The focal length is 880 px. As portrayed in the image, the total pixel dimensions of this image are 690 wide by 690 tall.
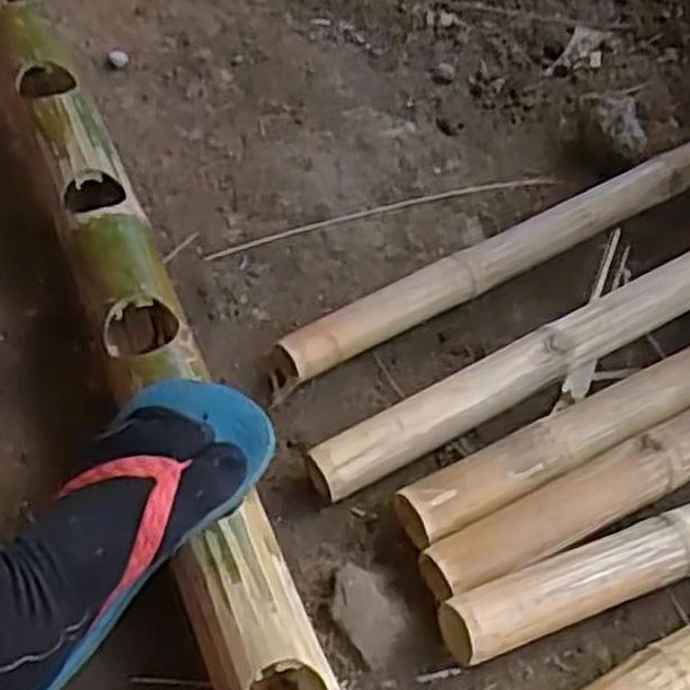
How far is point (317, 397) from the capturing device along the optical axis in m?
0.753

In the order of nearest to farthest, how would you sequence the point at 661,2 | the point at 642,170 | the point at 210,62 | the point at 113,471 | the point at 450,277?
the point at 113,471 → the point at 450,277 → the point at 642,170 → the point at 210,62 → the point at 661,2

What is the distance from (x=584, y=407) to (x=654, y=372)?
82mm

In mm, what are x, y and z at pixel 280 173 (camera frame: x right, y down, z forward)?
(-67, -179, 939)

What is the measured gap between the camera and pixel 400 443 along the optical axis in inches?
26.59

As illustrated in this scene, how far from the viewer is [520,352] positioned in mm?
729

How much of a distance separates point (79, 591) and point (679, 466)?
44.5 cm

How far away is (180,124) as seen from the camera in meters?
0.994

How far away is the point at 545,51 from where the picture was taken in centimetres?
119.4

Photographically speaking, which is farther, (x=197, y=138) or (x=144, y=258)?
(x=197, y=138)

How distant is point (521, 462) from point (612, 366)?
0.732 feet

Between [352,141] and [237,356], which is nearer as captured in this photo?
[237,356]

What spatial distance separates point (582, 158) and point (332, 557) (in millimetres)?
611

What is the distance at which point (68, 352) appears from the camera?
759 mm

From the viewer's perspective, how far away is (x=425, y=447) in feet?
2.248

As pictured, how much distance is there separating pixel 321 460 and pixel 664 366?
305mm

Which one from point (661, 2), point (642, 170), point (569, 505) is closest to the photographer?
point (569, 505)

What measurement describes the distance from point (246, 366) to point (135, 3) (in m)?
0.616

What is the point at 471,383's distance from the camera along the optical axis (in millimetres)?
710

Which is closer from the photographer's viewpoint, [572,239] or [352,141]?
[572,239]

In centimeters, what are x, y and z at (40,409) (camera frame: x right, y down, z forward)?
(-24.3, 5.3, 72.4)

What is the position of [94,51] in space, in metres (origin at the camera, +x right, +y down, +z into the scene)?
(-0.289, -0.340, 1.065)

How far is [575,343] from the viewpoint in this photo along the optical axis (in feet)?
2.428
